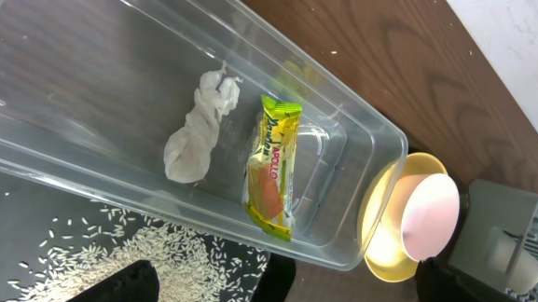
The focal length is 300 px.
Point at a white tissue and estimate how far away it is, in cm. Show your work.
Pixel: (192, 141)
Endpoints: (176, 181), (224, 70)
Apparent size = √((224 - 176)² + (181 - 70)²) = 121 px
Real size ≈ 10.2 cm
Distance from the camera = focal length · real size / apparent size = 300 · 10.2 / 121 = 25.3 cm
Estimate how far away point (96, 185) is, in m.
0.231
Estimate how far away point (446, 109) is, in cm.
45.7
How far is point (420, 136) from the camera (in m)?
0.435
